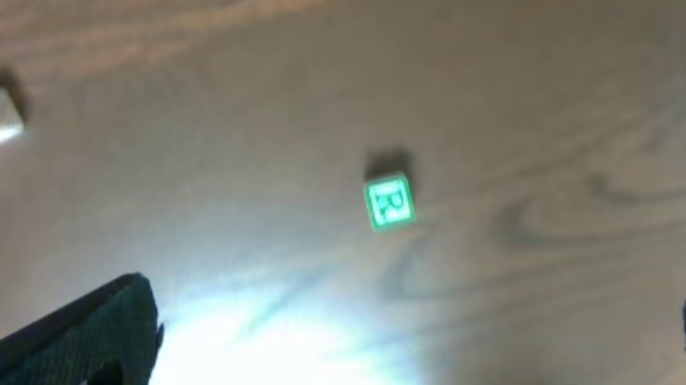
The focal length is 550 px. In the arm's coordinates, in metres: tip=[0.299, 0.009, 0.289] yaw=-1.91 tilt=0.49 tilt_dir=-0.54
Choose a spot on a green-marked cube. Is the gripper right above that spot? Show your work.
Green-marked cube: pixel (389, 195)
Where the gripper would land: (372, 186)
Gap right in the picture ≈ 0.011 m
Gap up in the picture ≈ -0.005 m
Picture right, in the arm's axes = (cos(yaw), sin(yaw)) = (cos(-1.91), sin(-1.91)) = (-0.333, -0.943)
Picture up, in the arm's axes = (-sin(yaw), cos(yaw)) = (0.943, -0.333)
Move = gap right × picture right + gap up × picture up = 0.011 × (-0.333, -0.943) + (-0.005) × (0.943, -0.333) = (-0.008, -0.009) m
New position = tip + move = (0.299, 0.009) + (-0.008, -0.009) = (0.291, 0.000) m
Length of the move = √((-0.008)² + (-0.009)²) = 0.012 m
Lined up (within 0.02 m)? 0.012 < 0.02, so yes
